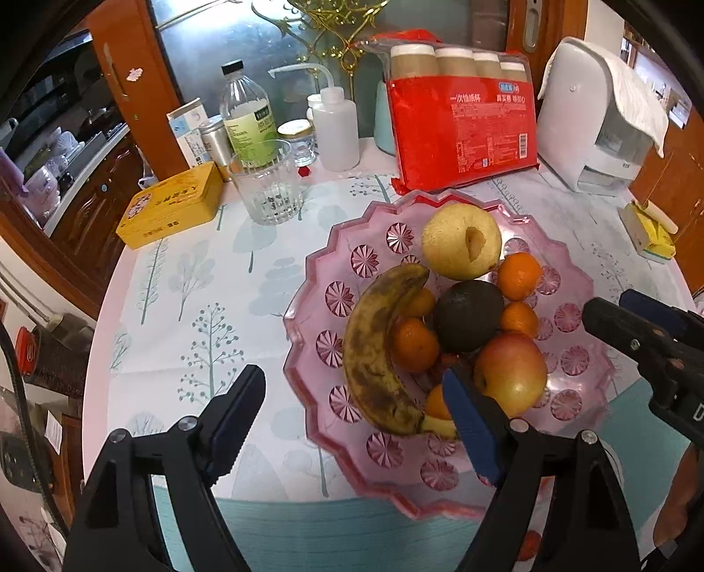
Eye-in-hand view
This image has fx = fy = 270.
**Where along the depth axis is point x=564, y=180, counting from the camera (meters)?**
about 0.350 m

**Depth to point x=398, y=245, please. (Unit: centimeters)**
about 25.1 cm

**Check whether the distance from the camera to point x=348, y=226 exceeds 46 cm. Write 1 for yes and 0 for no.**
0

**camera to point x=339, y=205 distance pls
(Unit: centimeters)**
about 34.0 cm

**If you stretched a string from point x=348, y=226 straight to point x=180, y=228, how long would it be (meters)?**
about 0.283 m

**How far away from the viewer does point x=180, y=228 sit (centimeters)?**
about 34.2 cm

